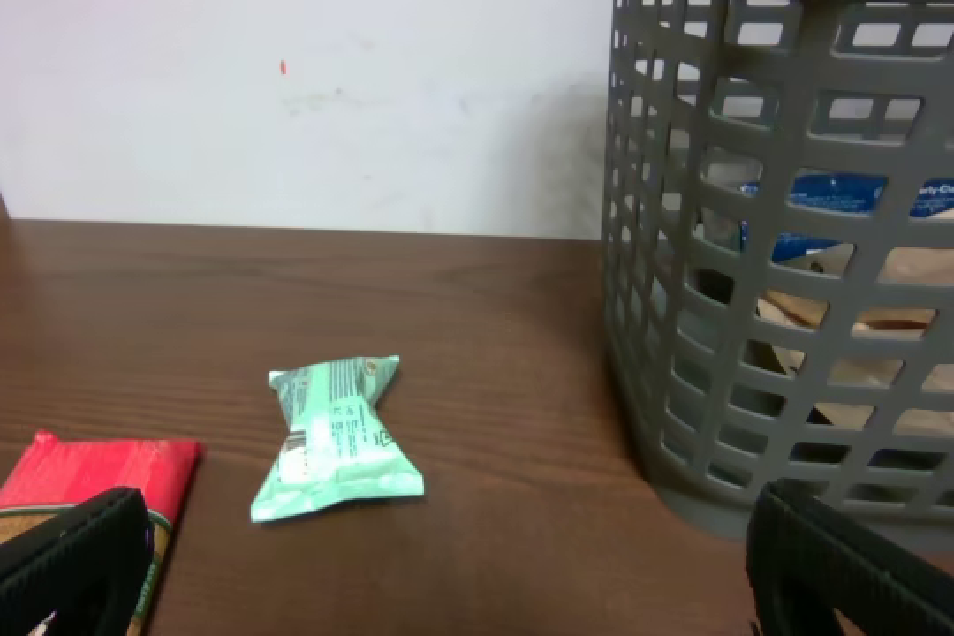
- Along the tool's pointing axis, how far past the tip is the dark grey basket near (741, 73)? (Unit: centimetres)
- 12.8 centimetres
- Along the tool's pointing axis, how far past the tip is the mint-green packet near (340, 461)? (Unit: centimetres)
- 16.4 centimetres
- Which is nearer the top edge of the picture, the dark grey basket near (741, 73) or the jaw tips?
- the dark grey basket near (741, 73)
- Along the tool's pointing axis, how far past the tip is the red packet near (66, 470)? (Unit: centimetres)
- 16.1 centimetres
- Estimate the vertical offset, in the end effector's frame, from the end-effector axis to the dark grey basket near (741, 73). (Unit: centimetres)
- up 6.3 centimetres
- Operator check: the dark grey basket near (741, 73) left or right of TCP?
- right
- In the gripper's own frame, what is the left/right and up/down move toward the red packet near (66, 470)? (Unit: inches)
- left 7.3 inches; down 5.1 inches
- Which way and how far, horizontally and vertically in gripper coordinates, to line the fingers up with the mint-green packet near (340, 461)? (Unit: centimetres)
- left 4.1 centimetres; down 12.5 centimetres
